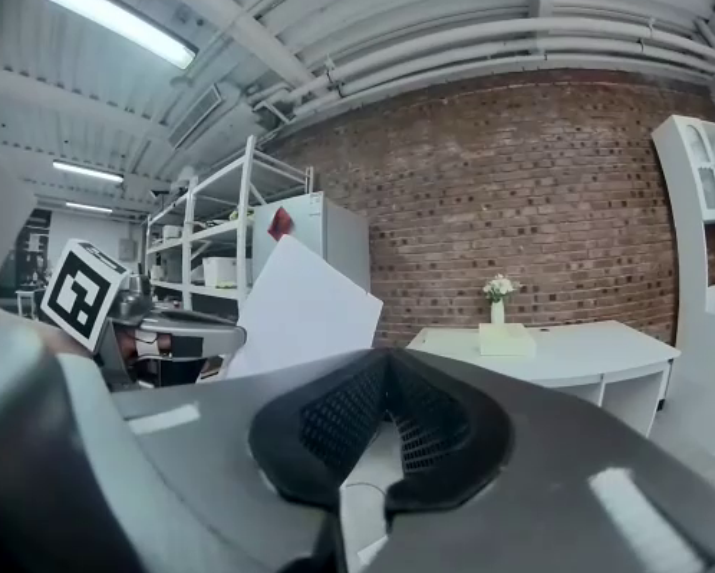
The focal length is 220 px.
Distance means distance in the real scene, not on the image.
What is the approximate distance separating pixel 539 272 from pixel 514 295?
199 mm

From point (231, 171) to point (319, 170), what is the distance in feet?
2.340

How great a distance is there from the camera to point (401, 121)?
129.9 cm

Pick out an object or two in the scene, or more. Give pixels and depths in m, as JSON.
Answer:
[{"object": "paper", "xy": [303, 310], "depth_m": 0.258}]

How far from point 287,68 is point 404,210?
1.552 metres

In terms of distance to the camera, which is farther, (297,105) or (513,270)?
(297,105)

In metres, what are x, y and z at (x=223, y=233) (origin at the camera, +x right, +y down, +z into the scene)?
(-0.922, -0.328, 1.365)

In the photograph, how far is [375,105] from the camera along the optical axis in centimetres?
138.9

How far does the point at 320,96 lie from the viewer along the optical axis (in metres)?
1.318

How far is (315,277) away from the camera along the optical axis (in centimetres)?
26.2

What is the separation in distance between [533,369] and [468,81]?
1852mm

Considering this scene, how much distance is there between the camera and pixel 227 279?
1.510 metres

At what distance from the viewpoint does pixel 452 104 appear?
1093 mm

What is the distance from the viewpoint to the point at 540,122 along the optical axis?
0.827 metres

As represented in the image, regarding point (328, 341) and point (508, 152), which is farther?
point (508, 152)

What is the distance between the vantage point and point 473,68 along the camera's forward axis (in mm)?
863

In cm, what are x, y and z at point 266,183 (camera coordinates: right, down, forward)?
(-78.8, -83.2, 165.0)

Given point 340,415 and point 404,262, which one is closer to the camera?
point 340,415
